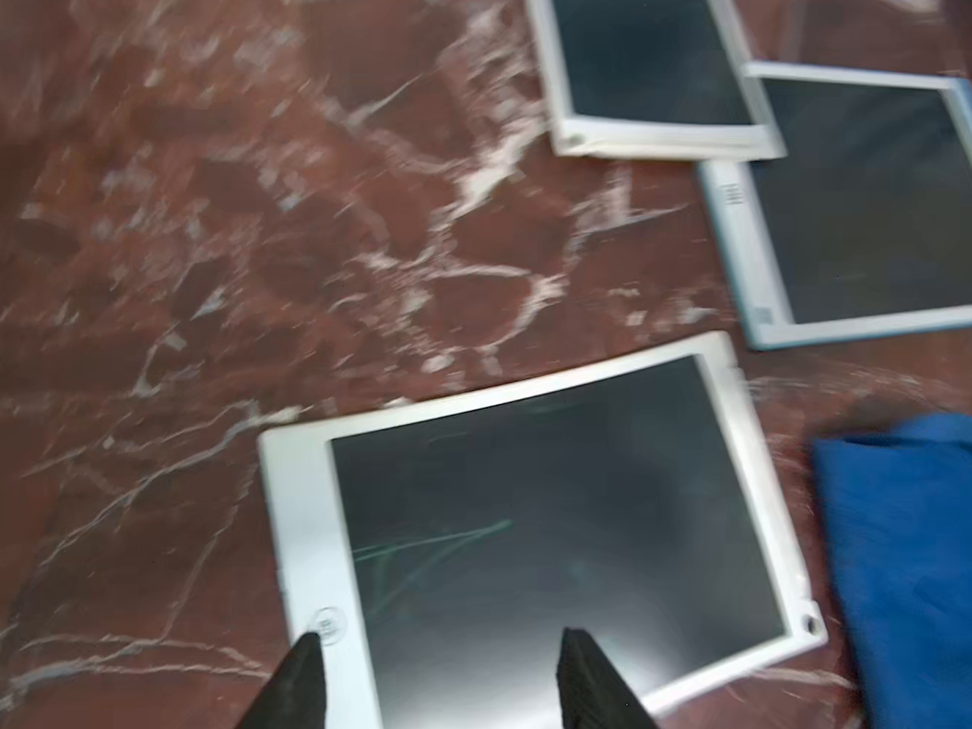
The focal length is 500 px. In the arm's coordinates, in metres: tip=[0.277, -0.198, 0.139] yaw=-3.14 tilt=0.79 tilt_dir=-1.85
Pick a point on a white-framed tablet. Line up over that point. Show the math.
White-framed tablet: at (876, 236)
Spot straight below the gripper: (362, 583)
Gap right in the picture ≈ 0.337 m
Gap up in the picture ≈ 0.197 m
Picture right, in the arm's axes = (cos(yaw), sin(yaw)) = (cos(-3.14), sin(-3.14)) = (-1.000, -0.002)
Picture up, in the arm's axes = (-sin(yaw), cos(yaw)) = (0.002, -1.000)
Move = gap right * picture right + gap up * picture up = 0.337 * (-1.000, -0.002) + 0.197 * (0.002, -1.000) = (-0.337, -0.198) m
New position = tip + move = (0.277, -0.198) + (-0.337, -0.198) = (-0.060, -0.396) m
Length of the move = sqrt((-0.337)^2 + (-0.198)^2) = 0.391 m
Lined up before moving (within 0.02 m)? 0.391 >= 0.02, so no
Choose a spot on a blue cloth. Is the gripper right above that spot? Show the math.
Blue cloth: at (954, 625)
Spot straight below the gripper: (362, 583)
Gap right in the picture ≈ 0.301 m
Gap up in the picture ≈ -0.024 m
Picture right, in the arm's axes = (cos(yaw), sin(yaw)) = (cos(-3.14), sin(-3.14)) = (-1.000, -0.002)
Picture up, in the arm's axes = (-sin(yaw), cos(yaw)) = (0.002, -1.000)
Move = gap right * picture right + gap up * picture up = 0.301 * (-1.000, -0.002) + (-0.024) * (0.002, -1.000) = (-0.301, 0.023) m
New position = tip + move = (0.277, -0.198) + (-0.301, 0.023) = (-0.024, -0.175) m
Length of the move = sqrt((-0.301)^2 + 0.023^2) = 0.302 m
Lined up (within 0.02 m)? 0.302 >= 0.02, so no
